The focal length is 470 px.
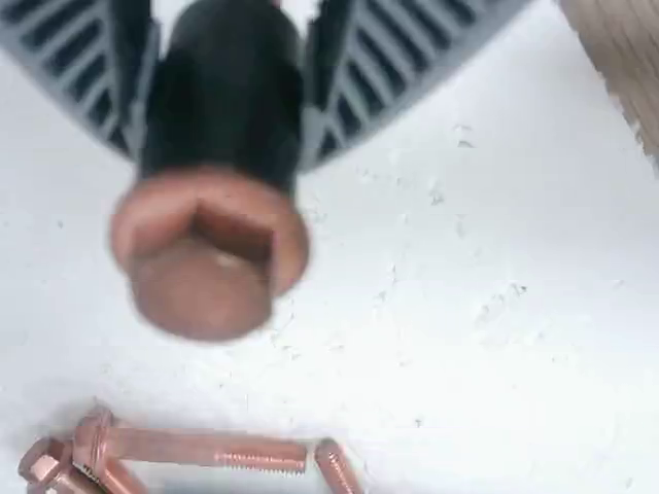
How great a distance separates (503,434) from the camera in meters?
0.215

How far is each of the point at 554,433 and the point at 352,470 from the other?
3.68 inches

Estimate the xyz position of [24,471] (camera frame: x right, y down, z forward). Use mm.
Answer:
(-135, 105, 210)

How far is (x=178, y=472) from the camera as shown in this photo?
0.218 meters

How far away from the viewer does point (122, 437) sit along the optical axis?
0.220m

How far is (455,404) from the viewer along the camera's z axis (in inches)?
8.69

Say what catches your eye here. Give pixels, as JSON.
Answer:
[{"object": "copper bolt", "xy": [210, 252]}]

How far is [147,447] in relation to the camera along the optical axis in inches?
8.58

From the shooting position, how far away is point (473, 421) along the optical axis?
21.8 cm

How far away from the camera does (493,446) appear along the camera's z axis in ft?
0.699

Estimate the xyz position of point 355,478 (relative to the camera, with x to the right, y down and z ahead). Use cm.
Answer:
(1.4, 10.7, 21.0)

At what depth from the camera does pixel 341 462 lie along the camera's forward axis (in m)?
0.212
